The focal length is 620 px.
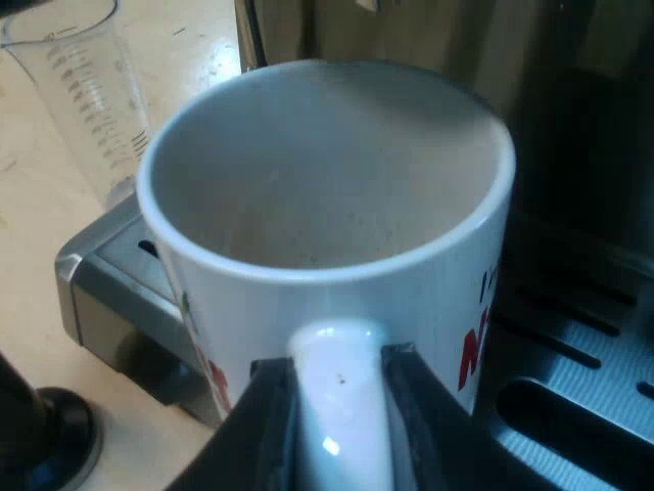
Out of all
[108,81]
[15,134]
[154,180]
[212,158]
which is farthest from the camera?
[15,134]

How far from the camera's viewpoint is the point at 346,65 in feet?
0.536

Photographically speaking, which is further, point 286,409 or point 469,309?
point 469,309

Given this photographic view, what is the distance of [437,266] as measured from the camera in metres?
0.116

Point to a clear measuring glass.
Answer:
(83, 92)

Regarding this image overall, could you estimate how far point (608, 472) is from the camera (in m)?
0.185

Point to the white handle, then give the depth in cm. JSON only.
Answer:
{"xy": [342, 409], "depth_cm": 9.9}

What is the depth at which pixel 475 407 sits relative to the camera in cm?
20.0

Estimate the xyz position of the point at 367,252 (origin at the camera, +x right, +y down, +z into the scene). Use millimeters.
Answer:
(9, -1, 188)

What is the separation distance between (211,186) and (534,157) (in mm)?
127

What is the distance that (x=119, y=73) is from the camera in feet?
0.966

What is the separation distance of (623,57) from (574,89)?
0.062ft

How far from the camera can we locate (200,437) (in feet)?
0.855

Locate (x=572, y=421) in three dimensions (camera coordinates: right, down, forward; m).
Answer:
(0.074, 0.051, 0.196)

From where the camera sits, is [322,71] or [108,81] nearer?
[322,71]

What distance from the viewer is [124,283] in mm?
248

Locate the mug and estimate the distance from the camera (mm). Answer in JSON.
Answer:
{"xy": [327, 164], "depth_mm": 177}

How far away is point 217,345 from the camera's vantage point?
0.451ft

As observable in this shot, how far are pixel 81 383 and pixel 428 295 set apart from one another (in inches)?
8.54

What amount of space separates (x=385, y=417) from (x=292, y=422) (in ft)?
0.049
